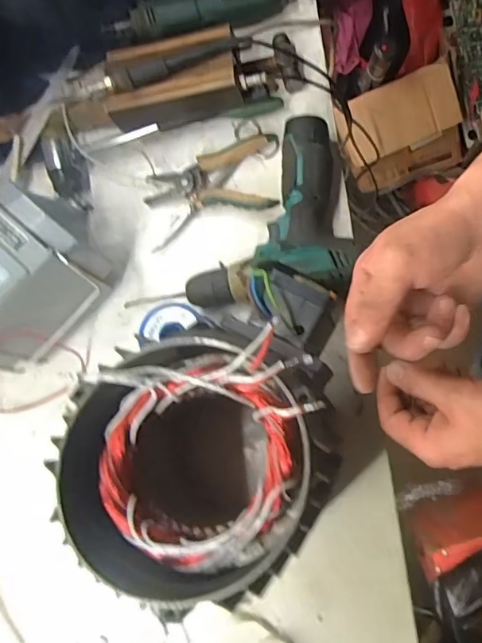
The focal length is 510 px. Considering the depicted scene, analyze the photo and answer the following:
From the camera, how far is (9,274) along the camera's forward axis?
19.35 inches

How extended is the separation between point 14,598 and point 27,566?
0.103 feet

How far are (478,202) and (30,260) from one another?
378 millimetres

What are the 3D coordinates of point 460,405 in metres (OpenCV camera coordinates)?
(0.153, 0.056, 0.322)

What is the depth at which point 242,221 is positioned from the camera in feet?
1.931

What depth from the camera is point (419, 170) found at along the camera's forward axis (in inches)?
42.92

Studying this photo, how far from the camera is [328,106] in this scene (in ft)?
1.920

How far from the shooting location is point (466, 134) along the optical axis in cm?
102.4

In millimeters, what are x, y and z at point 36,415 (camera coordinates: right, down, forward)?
(-199, 93, 602)

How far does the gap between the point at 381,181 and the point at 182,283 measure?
72.8 centimetres

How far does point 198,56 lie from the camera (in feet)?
1.782

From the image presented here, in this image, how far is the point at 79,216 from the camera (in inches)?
21.30

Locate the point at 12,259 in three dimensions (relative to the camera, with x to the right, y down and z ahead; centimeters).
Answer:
(-18.4, -5.8, 49.3)

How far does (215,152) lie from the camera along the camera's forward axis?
1.992 feet

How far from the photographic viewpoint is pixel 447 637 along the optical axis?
715 millimetres

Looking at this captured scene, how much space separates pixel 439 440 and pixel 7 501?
17.86 inches
